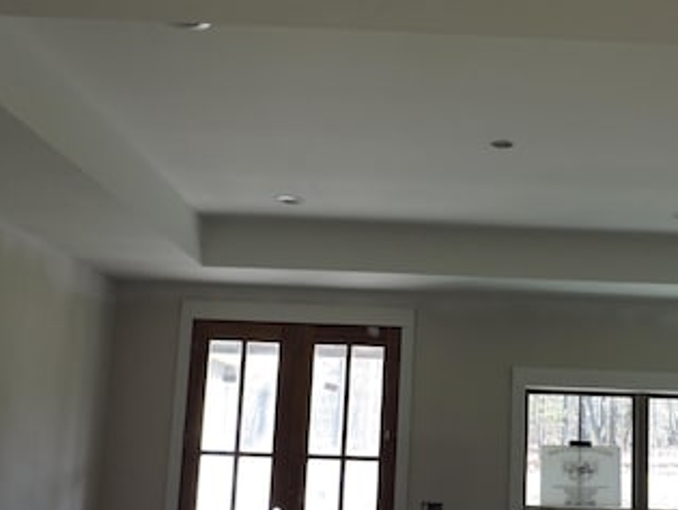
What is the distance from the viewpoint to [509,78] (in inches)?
149

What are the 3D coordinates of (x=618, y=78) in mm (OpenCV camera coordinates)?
(1076, -680, 3703)

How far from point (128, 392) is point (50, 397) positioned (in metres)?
1.04

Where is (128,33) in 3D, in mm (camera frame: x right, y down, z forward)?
(-731, -777, 3604)

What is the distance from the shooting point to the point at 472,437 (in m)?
6.88

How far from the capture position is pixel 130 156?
5.03 m

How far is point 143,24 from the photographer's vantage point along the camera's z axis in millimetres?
3530

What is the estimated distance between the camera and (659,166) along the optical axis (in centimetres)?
478

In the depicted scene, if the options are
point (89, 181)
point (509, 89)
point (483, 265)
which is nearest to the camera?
point (509, 89)

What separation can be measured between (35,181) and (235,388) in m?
2.93

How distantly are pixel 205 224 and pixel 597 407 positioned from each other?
307cm

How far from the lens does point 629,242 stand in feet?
20.6

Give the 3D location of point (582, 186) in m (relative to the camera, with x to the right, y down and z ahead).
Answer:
(1.31, -0.37, 5.21)

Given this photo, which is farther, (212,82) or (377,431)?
(377,431)

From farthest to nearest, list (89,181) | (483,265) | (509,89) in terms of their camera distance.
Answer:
1. (483,265)
2. (89,181)
3. (509,89)

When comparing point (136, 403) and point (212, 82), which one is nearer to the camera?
point (212, 82)

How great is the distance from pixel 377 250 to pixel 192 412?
1.88 metres

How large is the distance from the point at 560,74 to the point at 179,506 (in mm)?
4598

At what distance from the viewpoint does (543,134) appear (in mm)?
4400

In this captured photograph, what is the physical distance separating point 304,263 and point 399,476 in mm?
1684

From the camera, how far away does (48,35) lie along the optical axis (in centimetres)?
367

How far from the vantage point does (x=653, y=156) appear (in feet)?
15.1

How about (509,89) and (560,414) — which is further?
(560,414)
